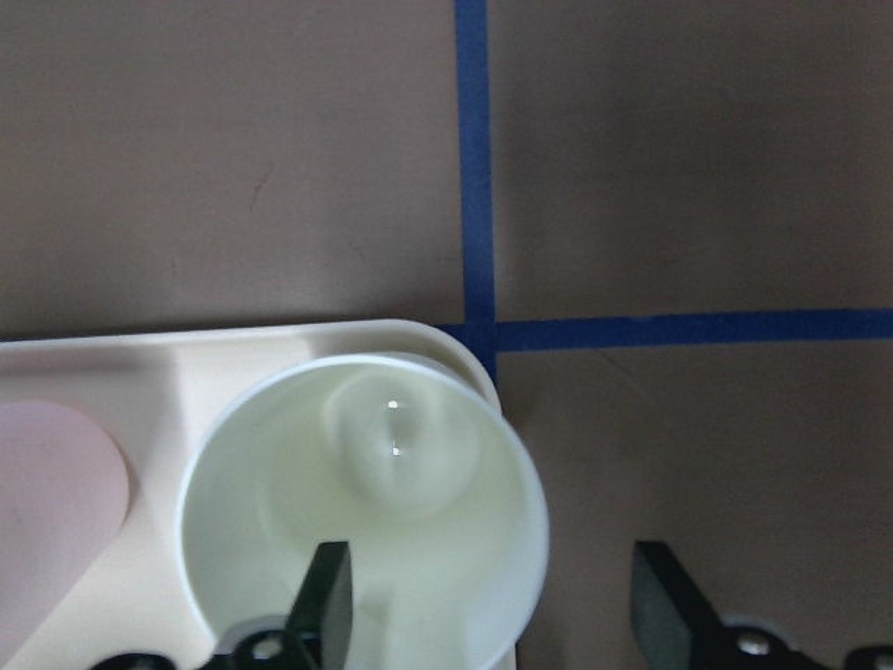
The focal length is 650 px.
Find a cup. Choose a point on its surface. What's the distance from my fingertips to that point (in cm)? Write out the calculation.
Where the fingertips would meet: pixel (500, 569), depth ≈ 16.0 cm
Cup: pixel (377, 452), depth ≈ 21.4 cm
Ahead = object depth - fingertip depth = 21.4 - 16.0 = 5.4 cm
Right of the fingertips ≈ -3.6 cm
Down from the fingertips ≈ -1.9 cm
Distance = √(ahead² + right² + down²) = √(5.4² + (-3.6)² + (-1.9)²) = 6.8 cm
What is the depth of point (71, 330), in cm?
21.4
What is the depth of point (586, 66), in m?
0.20
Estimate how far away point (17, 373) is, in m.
0.21
